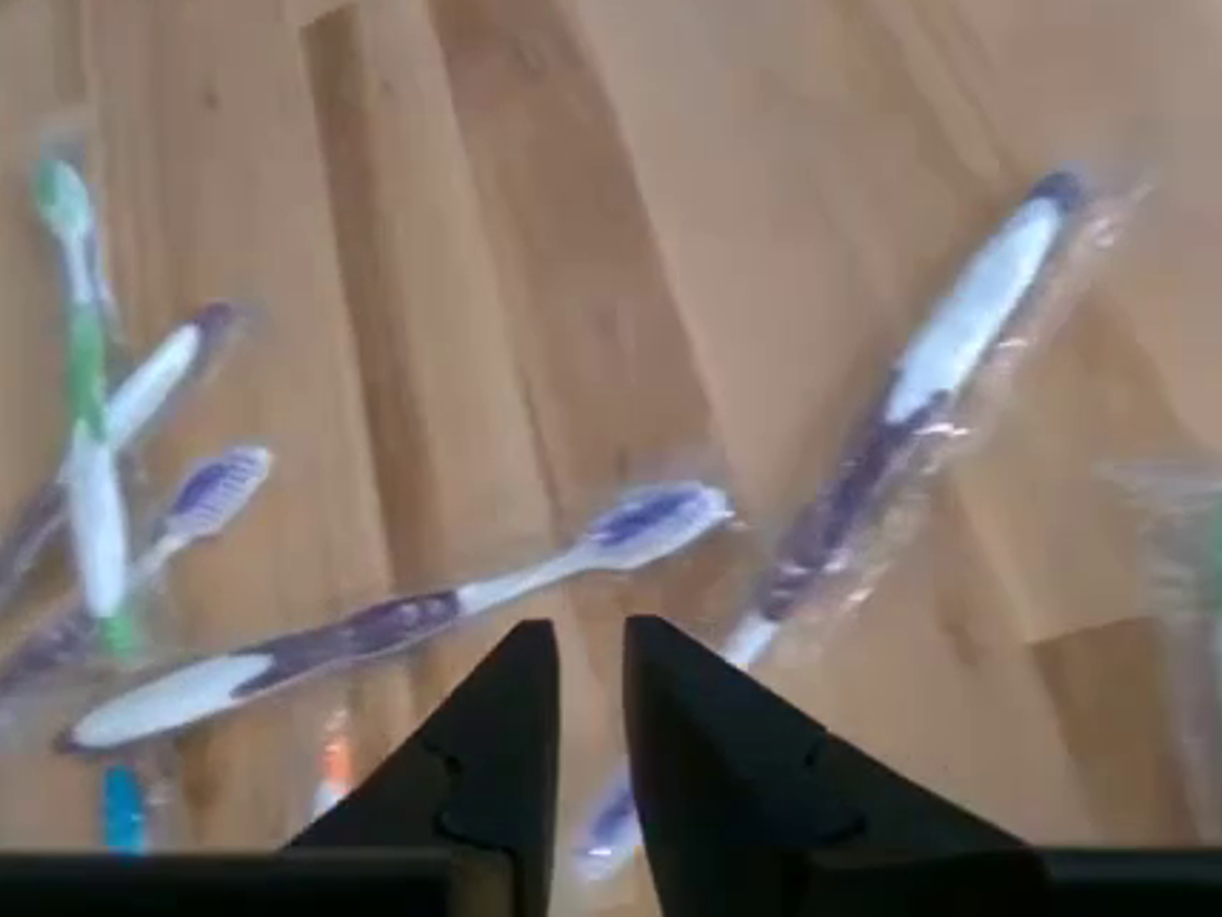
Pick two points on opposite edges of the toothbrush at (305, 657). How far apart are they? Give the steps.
Actual size ≈ 18.2 cm
Edge pixels: (65, 750), (723, 496)
Apparent size = sqrt((723 - 65)^2 + (750 - 496)^2) = 705 px
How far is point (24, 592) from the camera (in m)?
0.262
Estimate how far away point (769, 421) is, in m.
0.213
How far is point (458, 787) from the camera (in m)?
0.065
